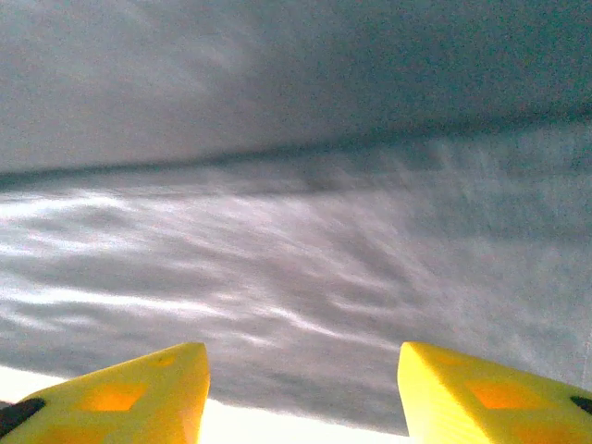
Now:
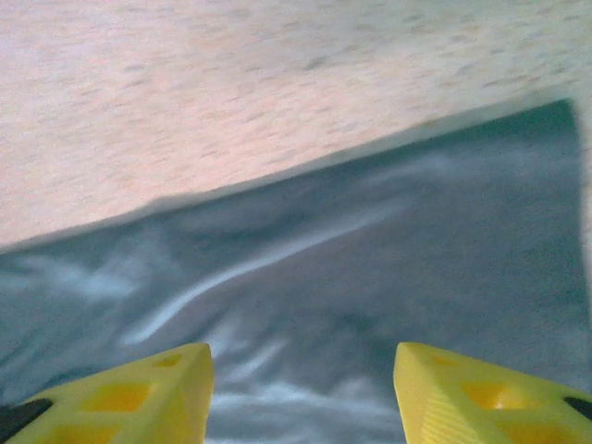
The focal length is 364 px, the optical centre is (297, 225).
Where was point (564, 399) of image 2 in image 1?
on the gripper
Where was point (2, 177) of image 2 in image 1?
out of view
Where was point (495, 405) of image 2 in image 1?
on the gripper
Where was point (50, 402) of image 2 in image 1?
on the gripper
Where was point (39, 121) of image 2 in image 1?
out of view
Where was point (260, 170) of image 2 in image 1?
out of view
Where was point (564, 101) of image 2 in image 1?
out of view
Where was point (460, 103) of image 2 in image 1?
out of view
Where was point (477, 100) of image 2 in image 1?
out of view
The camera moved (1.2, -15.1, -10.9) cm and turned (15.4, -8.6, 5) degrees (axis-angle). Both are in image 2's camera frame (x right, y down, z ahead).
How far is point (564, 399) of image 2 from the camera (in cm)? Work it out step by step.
In image 1: it moves with the camera, so can't triangulate
Depth by eye ≈ 6.2 cm
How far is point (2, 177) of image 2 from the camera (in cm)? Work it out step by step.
In image 1: out of view, so can't triangulate
Depth by eye ≈ 26.8 cm
